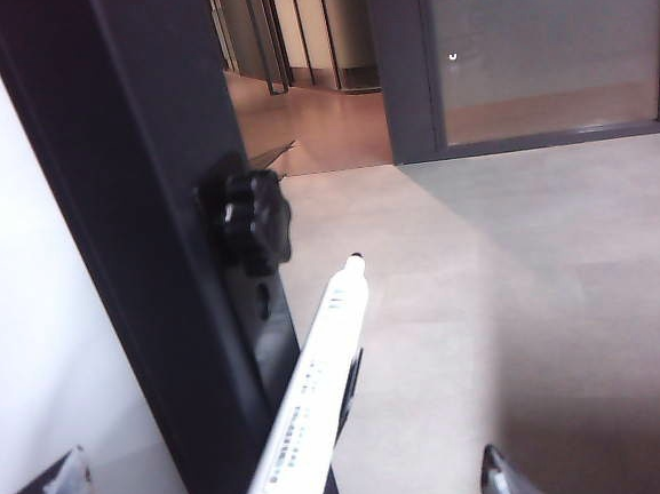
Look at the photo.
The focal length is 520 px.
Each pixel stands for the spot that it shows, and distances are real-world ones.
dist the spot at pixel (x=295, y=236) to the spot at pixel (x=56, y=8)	2.23 m.
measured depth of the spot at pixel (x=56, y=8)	0.09 m.
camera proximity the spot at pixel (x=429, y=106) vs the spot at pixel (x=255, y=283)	The spot at pixel (x=255, y=283).
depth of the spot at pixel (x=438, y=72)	2.55 m.
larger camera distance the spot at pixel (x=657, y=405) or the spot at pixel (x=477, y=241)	The spot at pixel (x=477, y=241).
